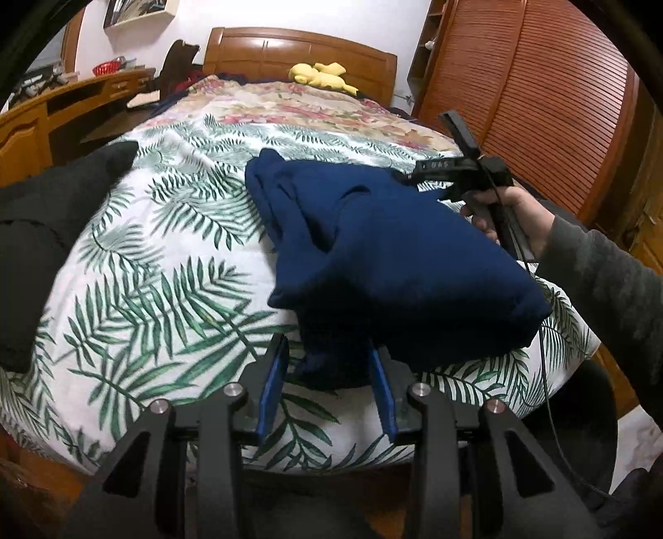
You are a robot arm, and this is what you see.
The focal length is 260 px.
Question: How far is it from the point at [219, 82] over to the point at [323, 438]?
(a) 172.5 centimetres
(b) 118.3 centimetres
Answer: a

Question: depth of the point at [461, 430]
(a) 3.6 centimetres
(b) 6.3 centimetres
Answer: b

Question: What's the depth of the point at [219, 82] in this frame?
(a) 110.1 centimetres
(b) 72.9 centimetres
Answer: a

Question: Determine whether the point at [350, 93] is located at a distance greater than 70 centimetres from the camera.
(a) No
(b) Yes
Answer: b

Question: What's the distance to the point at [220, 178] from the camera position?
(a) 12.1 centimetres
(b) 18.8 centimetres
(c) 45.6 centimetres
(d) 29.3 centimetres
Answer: d

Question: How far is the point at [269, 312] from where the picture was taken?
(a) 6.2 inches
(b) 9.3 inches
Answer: a

